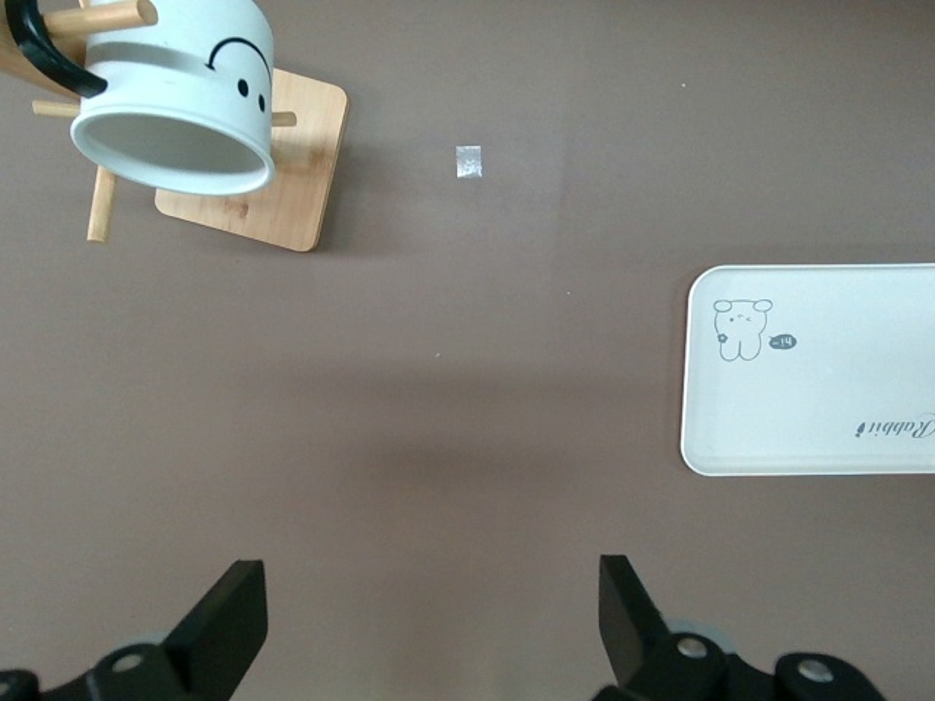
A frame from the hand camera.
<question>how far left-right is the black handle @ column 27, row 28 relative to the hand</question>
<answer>left by 17.6 cm</answer>
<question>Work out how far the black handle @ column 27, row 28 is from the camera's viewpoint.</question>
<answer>23.6 cm</answer>
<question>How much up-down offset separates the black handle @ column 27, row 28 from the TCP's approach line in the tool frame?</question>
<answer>up by 19.2 cm</answer>
